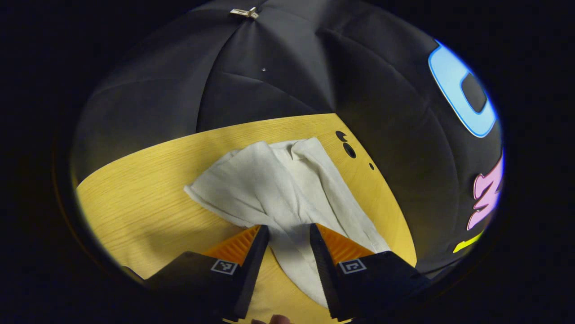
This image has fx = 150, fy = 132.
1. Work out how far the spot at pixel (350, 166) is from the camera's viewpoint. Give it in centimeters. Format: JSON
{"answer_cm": 32}
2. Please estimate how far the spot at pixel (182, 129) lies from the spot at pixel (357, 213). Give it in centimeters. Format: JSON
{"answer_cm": 60}
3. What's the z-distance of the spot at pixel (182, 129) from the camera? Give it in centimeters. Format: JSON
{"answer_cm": 41}
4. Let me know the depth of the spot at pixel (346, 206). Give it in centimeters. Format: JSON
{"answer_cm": 21}
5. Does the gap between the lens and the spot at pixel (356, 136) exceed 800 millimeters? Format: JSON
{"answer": false}
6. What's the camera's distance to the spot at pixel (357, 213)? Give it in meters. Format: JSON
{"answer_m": 0.22}
